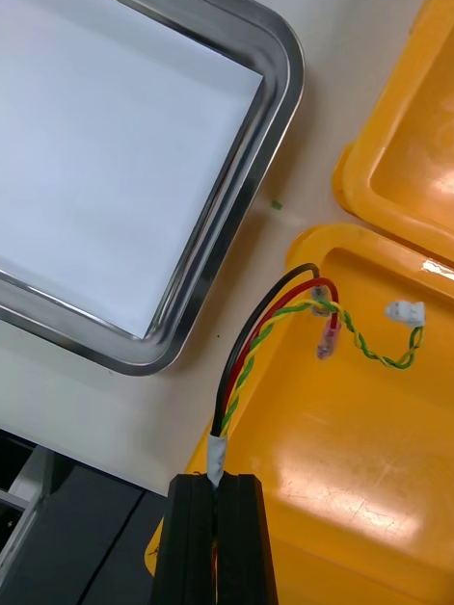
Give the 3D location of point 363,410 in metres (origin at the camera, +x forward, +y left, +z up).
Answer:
(0.318, -0.114, -0.090)

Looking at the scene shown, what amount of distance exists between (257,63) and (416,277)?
17.0 centimetres

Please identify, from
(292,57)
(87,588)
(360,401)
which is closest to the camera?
(292,57)

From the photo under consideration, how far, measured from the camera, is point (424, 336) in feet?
0.980

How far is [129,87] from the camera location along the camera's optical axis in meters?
0.257

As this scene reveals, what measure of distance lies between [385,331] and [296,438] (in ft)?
0.386

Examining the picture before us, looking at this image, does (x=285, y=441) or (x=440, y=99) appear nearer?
(x=440, y=99)

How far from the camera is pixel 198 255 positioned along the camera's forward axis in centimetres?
28.1

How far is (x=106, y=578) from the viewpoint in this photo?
1108 mm

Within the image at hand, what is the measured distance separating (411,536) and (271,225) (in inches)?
12.29

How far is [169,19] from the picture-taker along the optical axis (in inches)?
9.58

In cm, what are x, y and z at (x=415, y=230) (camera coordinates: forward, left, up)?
(21.5, -10.6, 4.0)

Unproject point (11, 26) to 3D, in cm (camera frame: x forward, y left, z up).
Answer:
(25.0, 14.6, 18.6)

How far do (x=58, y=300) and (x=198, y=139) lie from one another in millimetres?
165

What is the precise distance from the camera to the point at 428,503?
0.341 m

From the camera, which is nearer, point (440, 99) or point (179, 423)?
point (440, 99)

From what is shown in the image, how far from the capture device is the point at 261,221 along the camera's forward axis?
0.283 metres

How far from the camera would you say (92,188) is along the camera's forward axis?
0.908 feet

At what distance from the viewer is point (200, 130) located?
0.862 feet

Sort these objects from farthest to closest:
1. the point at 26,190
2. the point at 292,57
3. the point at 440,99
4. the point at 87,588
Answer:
the point at 87,588 > the point at 26,190 > the point at 440,99 > the point at 292,57

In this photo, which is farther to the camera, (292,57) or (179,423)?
(179,423)

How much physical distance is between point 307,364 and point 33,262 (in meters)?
0.233

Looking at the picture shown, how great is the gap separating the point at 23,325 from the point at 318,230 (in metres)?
0.220
